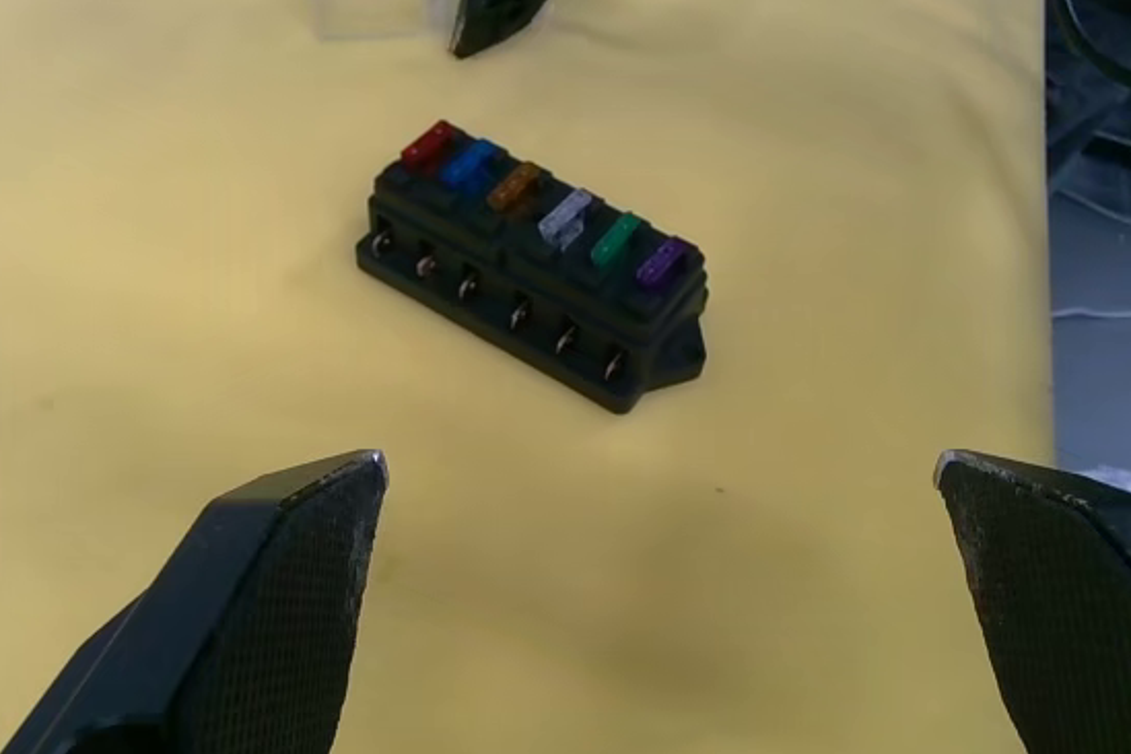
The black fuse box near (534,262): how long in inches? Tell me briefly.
It measures roughly 4.0in.
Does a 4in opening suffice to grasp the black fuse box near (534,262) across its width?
Yes.
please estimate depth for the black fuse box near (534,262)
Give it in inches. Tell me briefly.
The black fuse box near (534,262) sits about 8.4in away.
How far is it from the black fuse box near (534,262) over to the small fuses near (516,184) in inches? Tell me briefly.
Estimated: 1.0in.
